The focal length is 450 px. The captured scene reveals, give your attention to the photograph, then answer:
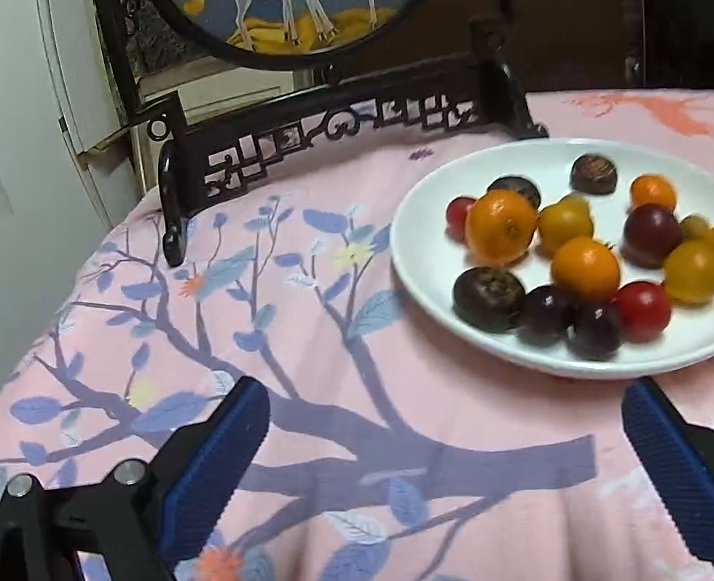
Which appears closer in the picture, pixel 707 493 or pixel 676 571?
pixel 707 493

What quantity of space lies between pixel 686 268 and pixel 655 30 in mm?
982

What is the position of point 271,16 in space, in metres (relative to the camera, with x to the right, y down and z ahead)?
(-0.089, -0.244, 0.351)

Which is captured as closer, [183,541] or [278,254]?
[183,541]

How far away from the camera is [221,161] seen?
43.2cm

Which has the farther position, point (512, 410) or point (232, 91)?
point (232, 91)

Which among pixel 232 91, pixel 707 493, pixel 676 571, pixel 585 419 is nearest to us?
pixel 707 493

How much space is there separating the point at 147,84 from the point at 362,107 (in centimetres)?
112.9

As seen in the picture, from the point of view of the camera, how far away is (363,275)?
30.4 centimetres

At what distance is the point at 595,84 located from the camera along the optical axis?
0.949 m

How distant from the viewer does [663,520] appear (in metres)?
0.136

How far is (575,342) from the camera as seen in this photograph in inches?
7.88

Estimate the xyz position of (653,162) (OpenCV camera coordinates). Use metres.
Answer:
(0.241, -0.103, 0.298)

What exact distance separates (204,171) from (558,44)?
0.955m

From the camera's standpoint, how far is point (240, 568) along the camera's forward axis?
168mm

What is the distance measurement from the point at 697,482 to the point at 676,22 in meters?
1.170

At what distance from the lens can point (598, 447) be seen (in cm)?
17.3

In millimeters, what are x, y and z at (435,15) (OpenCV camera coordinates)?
(172, -689, 963)

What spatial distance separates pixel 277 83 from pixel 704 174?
1.087m

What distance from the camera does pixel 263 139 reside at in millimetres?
436

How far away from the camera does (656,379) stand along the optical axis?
0.616 feet

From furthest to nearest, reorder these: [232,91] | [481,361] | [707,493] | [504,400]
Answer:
[232,91], [481,361], [504,400], [707,493]
